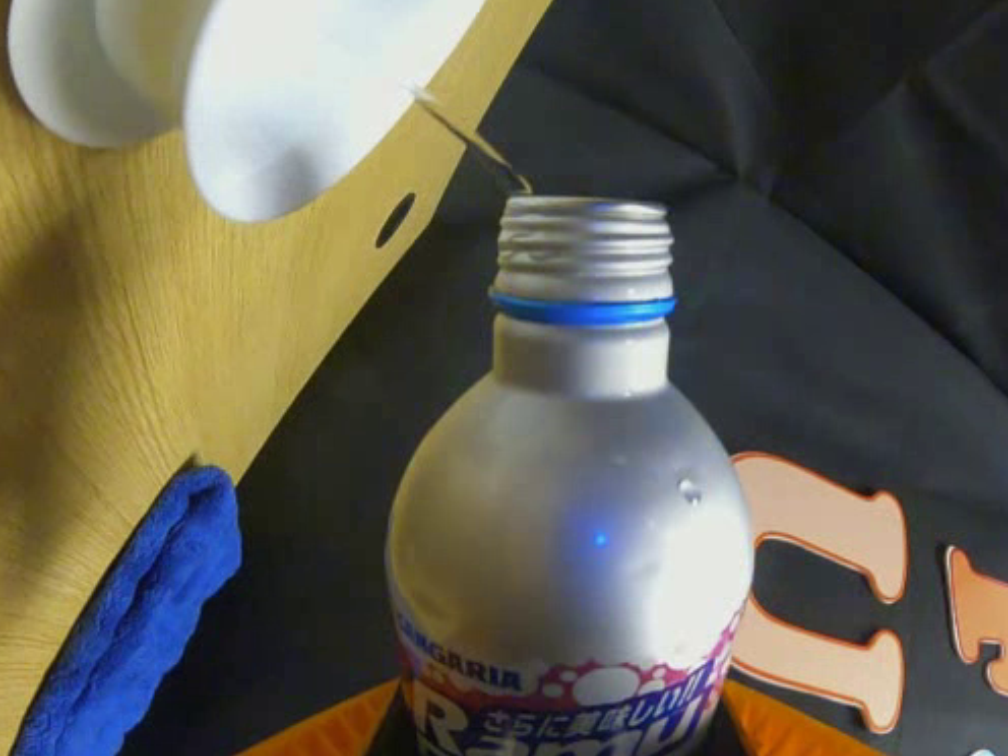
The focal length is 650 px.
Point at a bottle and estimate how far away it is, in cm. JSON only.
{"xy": [568, 565], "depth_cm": 8.4}
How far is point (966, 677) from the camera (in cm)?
60.6
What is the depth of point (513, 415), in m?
0.093
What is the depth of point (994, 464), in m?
0.836
